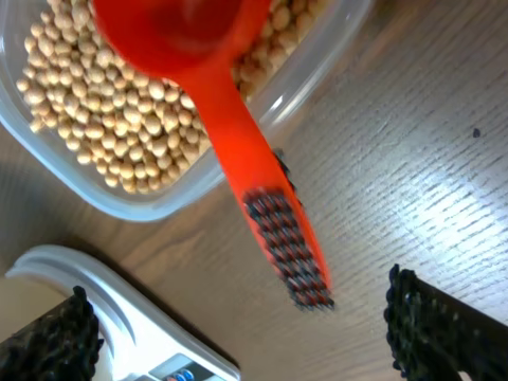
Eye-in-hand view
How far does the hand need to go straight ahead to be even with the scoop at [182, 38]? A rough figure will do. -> 6 cm.
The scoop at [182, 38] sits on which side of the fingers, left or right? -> Left.
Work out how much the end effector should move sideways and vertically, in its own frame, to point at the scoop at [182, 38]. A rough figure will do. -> 2 cm to the left, then 7 cm up.
